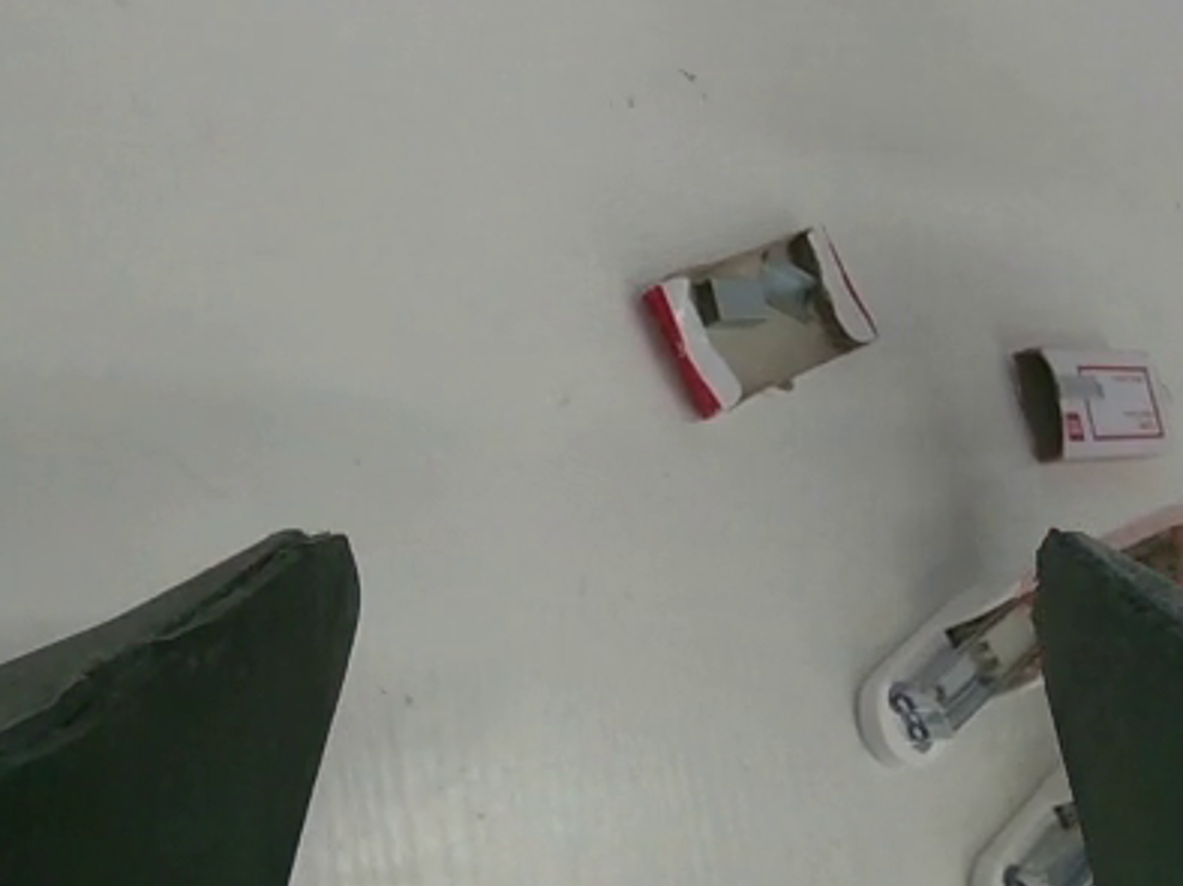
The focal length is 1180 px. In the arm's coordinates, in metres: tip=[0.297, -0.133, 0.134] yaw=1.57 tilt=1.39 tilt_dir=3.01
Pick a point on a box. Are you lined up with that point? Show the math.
Box: pixel (1094, 403)
Going straight down, the gripper lands at: (351, 721)
Gap right in the picture ≈ 0.238 m
Gap up in the picture ≈ 0.136 m
Picture right, in the arm's axes = (cos(yaw), sin(yaw)) = (cos(1.57), sin(1.57)) = (0.001, 1.000)
Picture up, in the arm's axes = (-sin(yaw), cos(yaw)) = (-1.000, 0.001)
Move = gap right × picture right + gap up × picture up = 0.238 × (0.001, 1.000) + 0.136 × (-1.000, 0.001) = (-0.136, 0.238) m
Target = tip + move = (0.297, -0.133) + (-0.136, 0.238) = (0.161, 0.105) m
Length of the move = √((-0.136)² + 0.238²) = 0.274 m
Lined up (within 0.02 m)? 0.274 ≥ 0.02, so no
